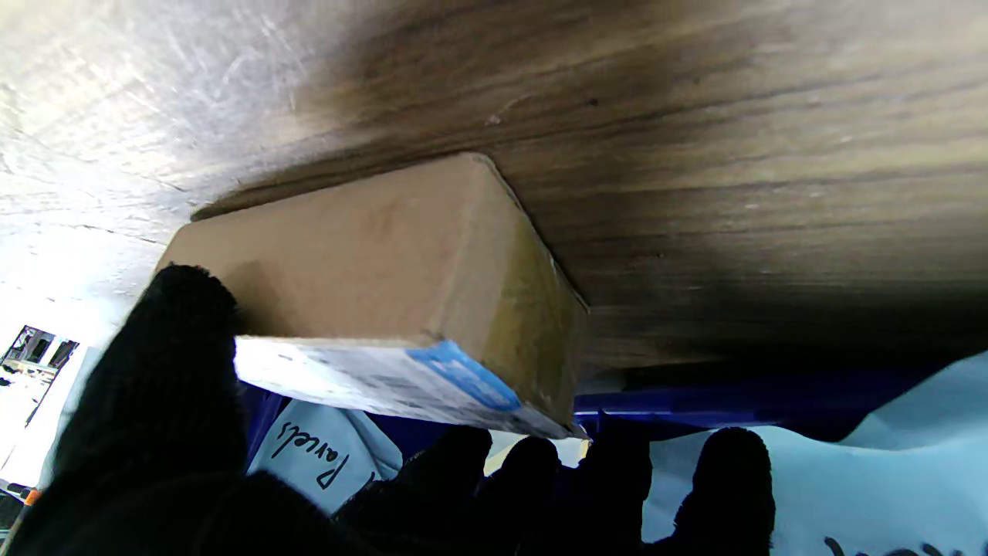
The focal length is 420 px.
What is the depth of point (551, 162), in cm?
8.6
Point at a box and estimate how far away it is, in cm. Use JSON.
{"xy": [413, 307], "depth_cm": 6.6}
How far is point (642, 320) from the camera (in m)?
0.14
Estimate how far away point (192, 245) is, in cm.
12.9
